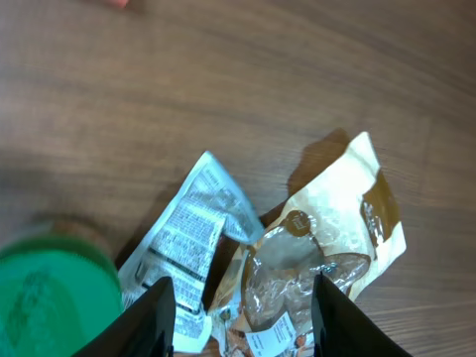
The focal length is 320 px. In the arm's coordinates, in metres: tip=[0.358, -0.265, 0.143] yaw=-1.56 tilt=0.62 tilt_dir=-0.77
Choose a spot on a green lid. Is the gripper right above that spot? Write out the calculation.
Green lid: pixel (34, 305)
Spot straight below the gripper: (149, 219)
Offset right in the picture ~ -0.061 m
Offset up in the picture ~ -0.021 m
Picture right, in the arm's axes = (cos(yaw), sin(yaw)) = (cos(-1.56), sin(-1.56)) = (0.011, -1.000)
Picture up, in the arm's axes = (-sin(yaw), cos(yaw)) = (1.000, 0.011)
Move = offset right * picture right + offset up * picture up = -0.061 * (0.011, -1.000) + (-0.021) * (1.000, 0.011) = (-0.022, 0.061) m
Target = tip + move = (0.358, -0.265) + (-0.022, 0.061) = (0.336, -0.204) m
Distance to move = sqrt((-0.022)**2 + 0.061**2) = 0.065 m
Lined up (within 0.02 m)? 0.065 >= 0.02, so no
